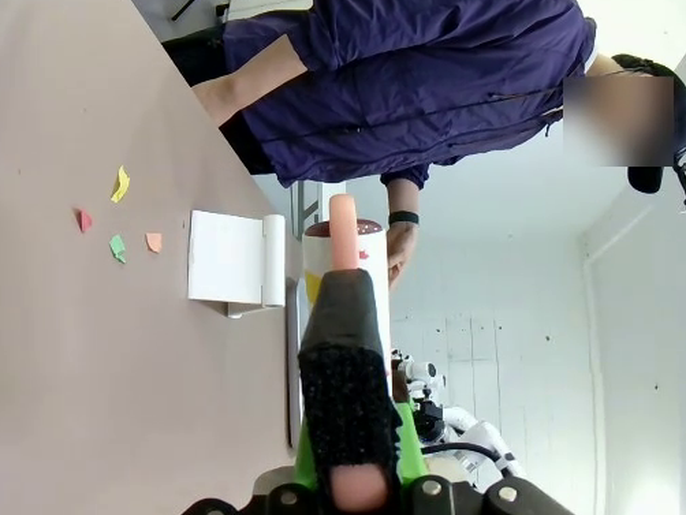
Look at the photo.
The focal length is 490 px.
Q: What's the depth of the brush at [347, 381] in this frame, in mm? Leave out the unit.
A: 97
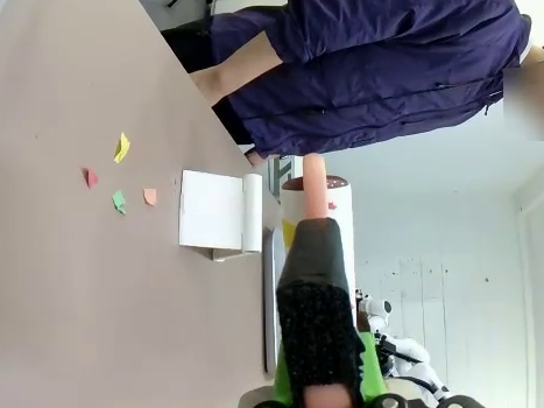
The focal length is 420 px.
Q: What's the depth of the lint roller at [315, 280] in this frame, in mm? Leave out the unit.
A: 97
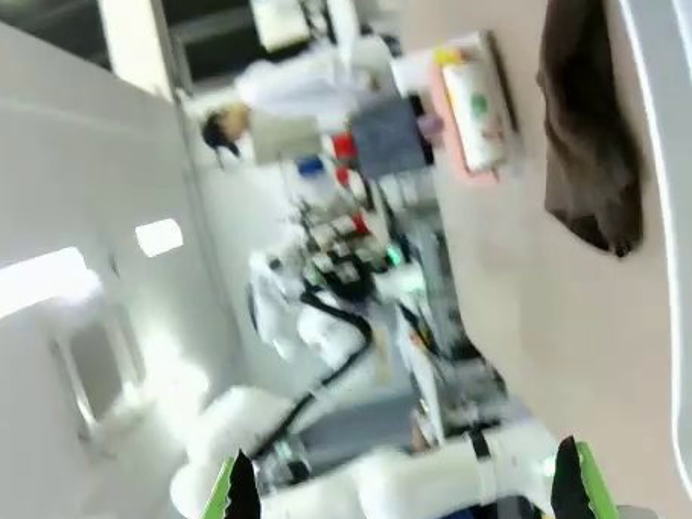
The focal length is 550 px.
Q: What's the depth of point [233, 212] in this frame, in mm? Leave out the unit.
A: 5955
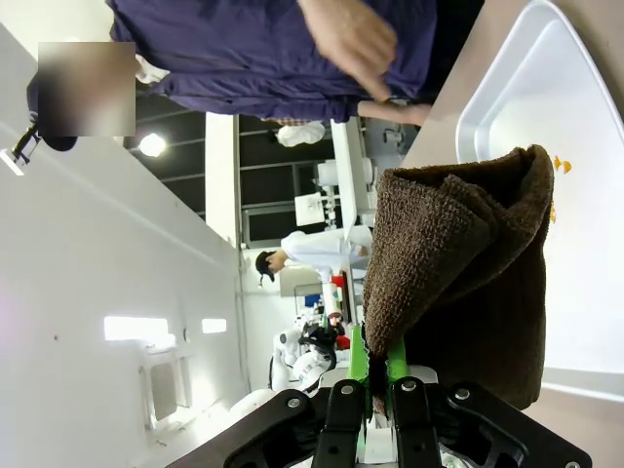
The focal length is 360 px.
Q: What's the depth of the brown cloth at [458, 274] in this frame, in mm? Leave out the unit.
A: 114
